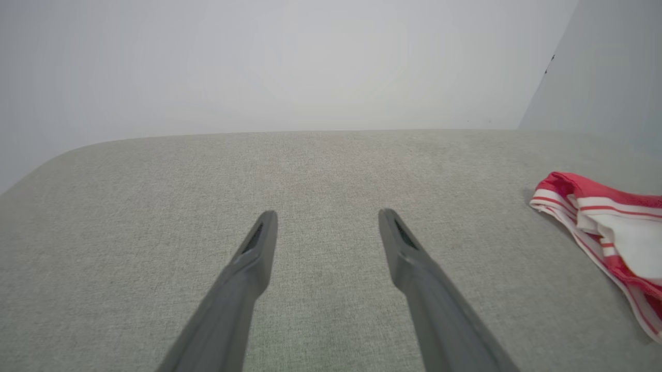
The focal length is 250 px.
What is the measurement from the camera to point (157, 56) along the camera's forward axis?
1.500 ft

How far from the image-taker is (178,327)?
0.16 meters

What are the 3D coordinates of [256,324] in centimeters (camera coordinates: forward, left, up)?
(16.5, 4.9, -9.9)

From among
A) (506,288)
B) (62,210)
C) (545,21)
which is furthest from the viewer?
(545,21)

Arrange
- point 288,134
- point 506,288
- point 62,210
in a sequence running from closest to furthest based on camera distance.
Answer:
point 506,288 → point 62,210 → point 288,134

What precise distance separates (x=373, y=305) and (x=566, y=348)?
136 millimetres

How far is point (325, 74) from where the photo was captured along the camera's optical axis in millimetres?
535

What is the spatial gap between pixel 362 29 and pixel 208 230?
1.538ft

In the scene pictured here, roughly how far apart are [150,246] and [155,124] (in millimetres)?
406

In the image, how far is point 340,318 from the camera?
0.17 meters

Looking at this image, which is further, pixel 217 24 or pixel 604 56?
pixel 604 56

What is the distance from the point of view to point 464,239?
22.9 cm

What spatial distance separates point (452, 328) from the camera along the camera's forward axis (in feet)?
0.19

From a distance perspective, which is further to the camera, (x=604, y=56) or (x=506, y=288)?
(x=604, y=56)

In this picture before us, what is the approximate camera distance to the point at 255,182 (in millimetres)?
287

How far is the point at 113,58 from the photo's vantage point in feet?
1.45

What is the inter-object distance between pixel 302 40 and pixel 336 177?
1.091 feet

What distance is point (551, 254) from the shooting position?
221 mm

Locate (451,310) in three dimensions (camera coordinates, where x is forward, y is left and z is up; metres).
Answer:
(0.060, -0.029, -0.033)

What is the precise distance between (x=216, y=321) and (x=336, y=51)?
21.23 inches

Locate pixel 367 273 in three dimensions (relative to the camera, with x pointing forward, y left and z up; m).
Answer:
(0.198, -0.029, -0.077)

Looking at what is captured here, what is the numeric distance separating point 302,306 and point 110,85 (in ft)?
1.83

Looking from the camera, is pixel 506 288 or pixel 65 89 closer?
pixel 506 288
